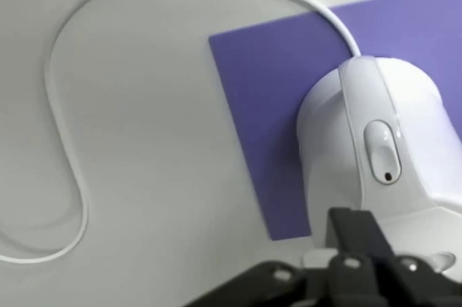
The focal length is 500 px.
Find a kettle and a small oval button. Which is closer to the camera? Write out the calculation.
Kettle: pixel (441, 144), depth ≈ 34.6 cm
Small oval button: pixel (383, 153), depth ≈ 28.9 cm
Compare the depths: 28.9 < 34.6
Answer: small oval button
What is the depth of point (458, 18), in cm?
40.9
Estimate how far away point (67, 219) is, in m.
0.564
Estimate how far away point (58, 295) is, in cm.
65.6
